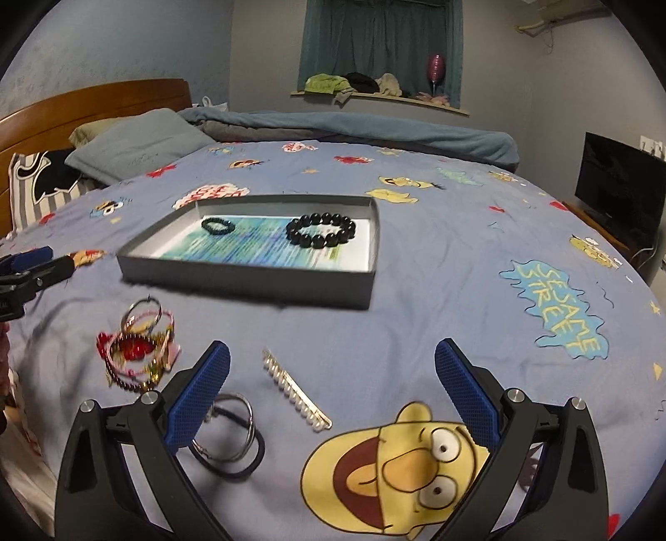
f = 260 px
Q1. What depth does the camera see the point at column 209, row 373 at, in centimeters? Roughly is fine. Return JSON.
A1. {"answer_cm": 9}

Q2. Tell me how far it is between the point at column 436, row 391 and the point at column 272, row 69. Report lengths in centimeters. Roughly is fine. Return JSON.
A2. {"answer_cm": 262}

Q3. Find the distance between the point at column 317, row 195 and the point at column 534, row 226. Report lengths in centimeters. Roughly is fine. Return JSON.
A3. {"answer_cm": 42}

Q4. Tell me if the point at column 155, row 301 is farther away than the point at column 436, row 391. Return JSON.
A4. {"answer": true}

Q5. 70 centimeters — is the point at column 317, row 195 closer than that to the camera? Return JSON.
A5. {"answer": true}

